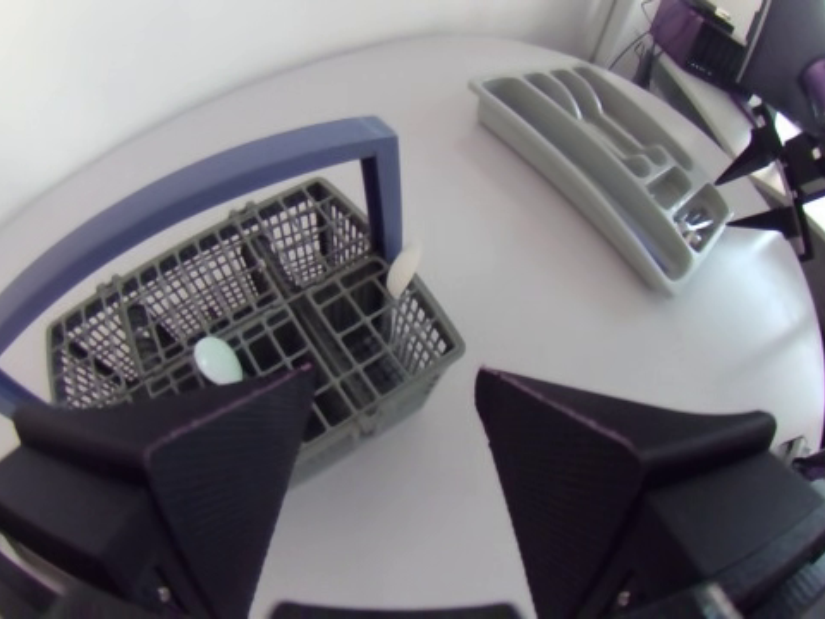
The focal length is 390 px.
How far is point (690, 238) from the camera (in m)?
0.390
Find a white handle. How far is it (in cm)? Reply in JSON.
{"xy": [401, 275], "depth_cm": 19.4}
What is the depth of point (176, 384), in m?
0.169
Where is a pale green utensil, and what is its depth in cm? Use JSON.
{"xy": [217, 356], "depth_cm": 15.4}
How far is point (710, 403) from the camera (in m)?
0.297
